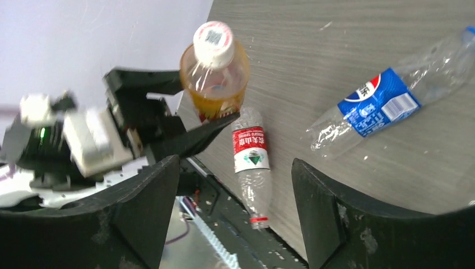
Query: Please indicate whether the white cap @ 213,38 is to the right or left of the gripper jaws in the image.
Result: left
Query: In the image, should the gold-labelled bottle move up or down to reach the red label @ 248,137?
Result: down
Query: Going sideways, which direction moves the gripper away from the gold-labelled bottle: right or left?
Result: right
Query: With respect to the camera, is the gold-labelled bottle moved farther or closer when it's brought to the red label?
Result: farther
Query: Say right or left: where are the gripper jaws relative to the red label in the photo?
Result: left
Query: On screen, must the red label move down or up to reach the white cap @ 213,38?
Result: up
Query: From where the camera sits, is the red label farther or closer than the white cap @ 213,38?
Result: farther
